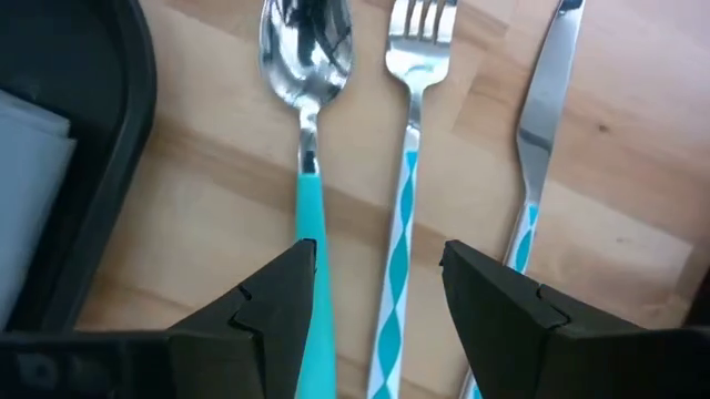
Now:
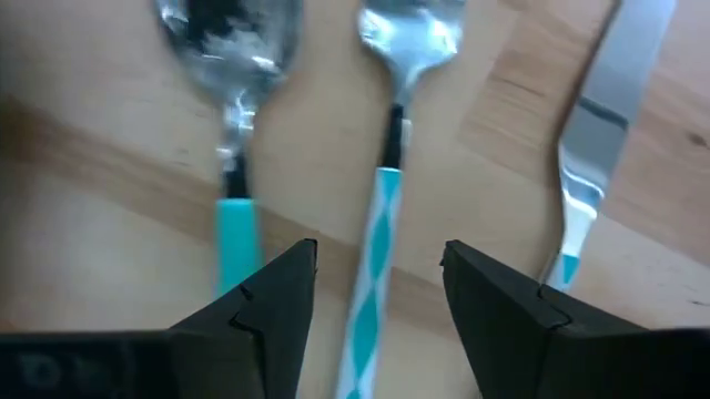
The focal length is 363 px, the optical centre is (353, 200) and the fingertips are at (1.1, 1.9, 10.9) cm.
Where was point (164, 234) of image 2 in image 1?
[252, 207]
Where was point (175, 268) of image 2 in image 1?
[259, 233]
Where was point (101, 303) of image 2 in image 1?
[198, 262]
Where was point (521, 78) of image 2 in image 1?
[490, 91]
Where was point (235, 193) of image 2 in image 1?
[309, 172]
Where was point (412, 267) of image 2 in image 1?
[428, 221]
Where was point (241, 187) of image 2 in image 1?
[313, 168]
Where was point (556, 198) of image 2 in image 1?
[518, 169]
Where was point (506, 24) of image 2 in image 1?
[478, 56]
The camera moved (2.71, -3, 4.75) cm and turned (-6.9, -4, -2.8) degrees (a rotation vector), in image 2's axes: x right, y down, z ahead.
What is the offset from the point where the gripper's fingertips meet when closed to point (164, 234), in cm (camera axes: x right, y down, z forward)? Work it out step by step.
In image 1: (252, 207)
Lens distortion: small
Corrected for the turn = (252, 207) rotated by (6.9, 4, 2.8) degrees = (279, 159)
Shift in x = 279 - 164 = 115 px
Pixels from centre = 279 - 353 = -74 px
Depth = (focal length · move right - pixels from centre · move ahead) / shift = (363 · 2.71 - (-74) · 4.75) / 115 = (983.73 - (-351.5)) / 115 = 1335.23 / 115 = 11.6 cm
Right of the camera = (x - centre x) · depth / focal length = (164 - 353) · 11.6 / 363 = -6.0 cm
Down from the camera = (y - centre y) · depth / focal length = (234 - 200) · 11.6 / 363 = 1.1 cm
Offset = (right, down, depth) - fingertips = (-6.0, 1.1, 11.6) - (1.1, 1.9, 10.9) = (-7.1, -0.8, 0.7) cm
Between the fingers? no
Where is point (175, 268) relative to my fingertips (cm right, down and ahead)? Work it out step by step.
In image 1: (259, 233)
Lens distortion: small
Corrected for the turn = (259, 233) rotated by (6.9, 4, 2.8) degrees = (285, 185)
Shift in x = 285 - 175 = 110 px
Pixels from centre = 285 - 353 = -68 px
Depth = (focal length · move right - pixels from centre · move ahead) / shift = (363 · 2.71 - (-68) · 4.75) / 110 = (983.73 - (-323)) / 110 = 1306.73 / 110 = 11.9 cm
Right of the camera = (x - centre x) · depth / focal length = (175 - 353) · 11.9 / 363 = -5.8 cm
Down from the camera = (y - centre y) · depth / focal length = (268 - 200) · 11.9 / 363 = 2.2 cm
Offset = (right, down, depth) - fingertips = (-5.8, 2.2, 11.9) - (1.1, 1.9, 10.9) = (-6.9, 0.3, 1.0) cm
Between the fingers? no
